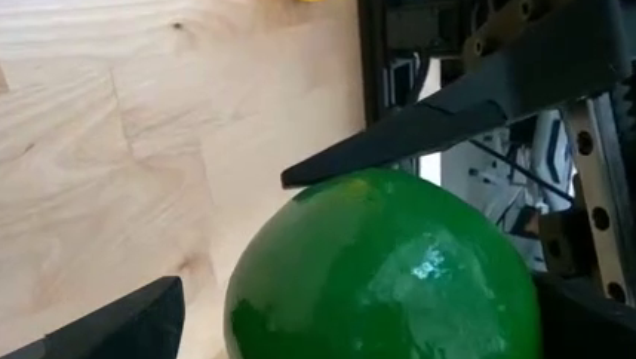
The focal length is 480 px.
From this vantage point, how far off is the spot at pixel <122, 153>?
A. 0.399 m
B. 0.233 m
B
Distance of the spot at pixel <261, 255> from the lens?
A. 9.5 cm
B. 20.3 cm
A
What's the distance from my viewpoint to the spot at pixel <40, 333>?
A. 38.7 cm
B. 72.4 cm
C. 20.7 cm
C
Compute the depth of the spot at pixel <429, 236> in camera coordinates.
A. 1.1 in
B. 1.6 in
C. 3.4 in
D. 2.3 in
C
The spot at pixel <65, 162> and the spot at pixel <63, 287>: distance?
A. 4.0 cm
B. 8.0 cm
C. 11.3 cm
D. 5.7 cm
D
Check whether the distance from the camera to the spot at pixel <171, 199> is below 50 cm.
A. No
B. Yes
B
